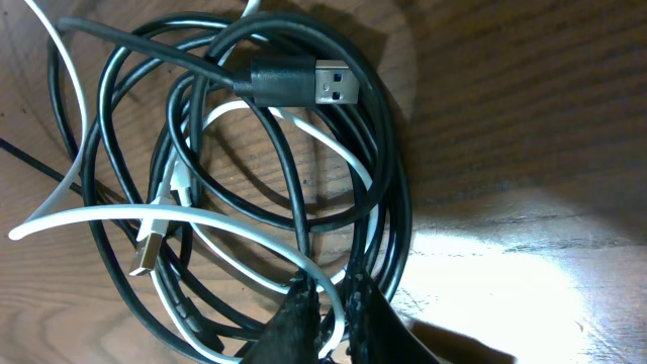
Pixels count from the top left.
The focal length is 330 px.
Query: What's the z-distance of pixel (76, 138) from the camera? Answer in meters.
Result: It's roughly 0.190 meters from the lens.
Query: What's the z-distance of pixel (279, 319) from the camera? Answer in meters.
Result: It's roughly 0.071 meters from the lens.
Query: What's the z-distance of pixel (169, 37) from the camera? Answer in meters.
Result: It's roughly 0.135 meters from the lens.
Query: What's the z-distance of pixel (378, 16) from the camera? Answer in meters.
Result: It's roughly 0.096 meters from the lens.
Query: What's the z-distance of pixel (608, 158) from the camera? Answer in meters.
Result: It's roughly 0.082 meters from the lens.
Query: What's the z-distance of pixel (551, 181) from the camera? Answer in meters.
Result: It's roughly 0.089 meters from the lens.
